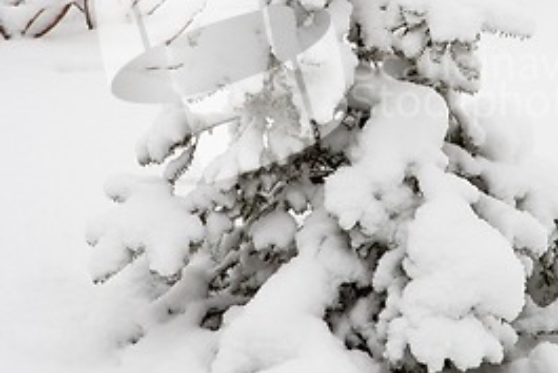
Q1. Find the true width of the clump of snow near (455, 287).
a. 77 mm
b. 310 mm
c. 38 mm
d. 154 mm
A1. d. 154 mm

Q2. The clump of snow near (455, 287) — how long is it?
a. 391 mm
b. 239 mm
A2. b. 239 mm

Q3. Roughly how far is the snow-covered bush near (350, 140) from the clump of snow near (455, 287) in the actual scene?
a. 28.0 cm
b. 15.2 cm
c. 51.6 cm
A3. a. 28.0 cm

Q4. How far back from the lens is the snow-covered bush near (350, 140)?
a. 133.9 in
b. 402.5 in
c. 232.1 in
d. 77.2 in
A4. d. 77.2 in

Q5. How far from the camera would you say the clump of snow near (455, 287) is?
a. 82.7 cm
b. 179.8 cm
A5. b. 179.8 cm

